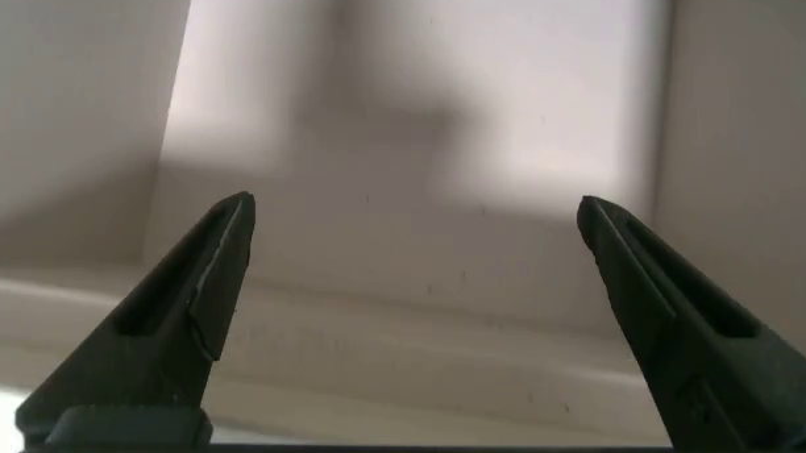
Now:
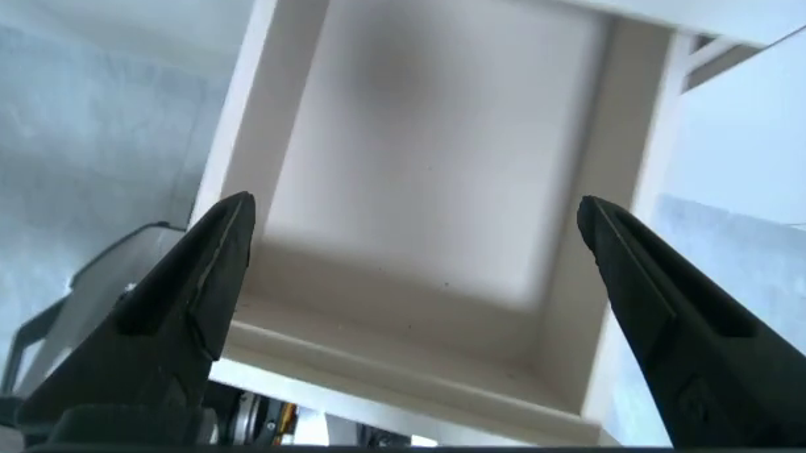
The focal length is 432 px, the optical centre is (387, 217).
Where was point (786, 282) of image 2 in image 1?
out of view
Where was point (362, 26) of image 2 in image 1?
[254, 25]
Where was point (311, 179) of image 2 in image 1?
hidden
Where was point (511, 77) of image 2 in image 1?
[513, 83]
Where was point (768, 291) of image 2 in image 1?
out of view
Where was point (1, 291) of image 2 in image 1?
out of view
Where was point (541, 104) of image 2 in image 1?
[570, 124]
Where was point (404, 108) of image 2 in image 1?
[340, 154]
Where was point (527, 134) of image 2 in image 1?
[551, 178]
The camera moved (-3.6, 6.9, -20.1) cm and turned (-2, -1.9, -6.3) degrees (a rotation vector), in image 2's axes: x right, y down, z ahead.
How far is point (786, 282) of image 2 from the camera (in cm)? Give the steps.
In image 1: out of view, so can't triangulate
Depth by eye ~ 74.1 cm
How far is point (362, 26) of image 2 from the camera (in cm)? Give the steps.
In image 1: (254, 25)
Lens distortion: small
With the camera's turn undone = (254, 25) rotated by (2, 1.9, 6.3) degrees = (290, -4)
Shift in x = 290 - 362 = -72 px
Pixels from centre = 290 - 387 = -97 px
Depth = (focal length * move right - pixels from centre * move ahead) / shift = (432 * (-3.6) - (-97) * (-20.1)) / (-72) = (-1555.2 - 1949.7) / (-72) = -3504.9 / (-72) = 48.7 cm
